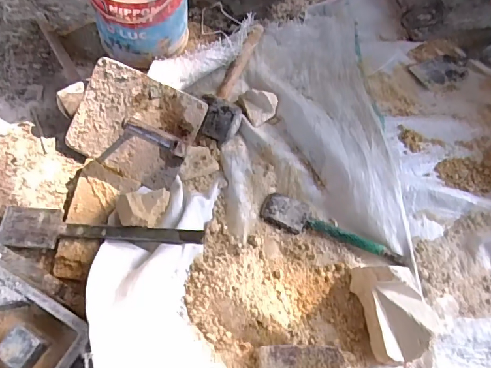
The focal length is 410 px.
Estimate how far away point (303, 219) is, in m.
0.668
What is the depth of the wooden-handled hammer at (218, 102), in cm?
77.7
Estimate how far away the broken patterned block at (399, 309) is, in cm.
58.1
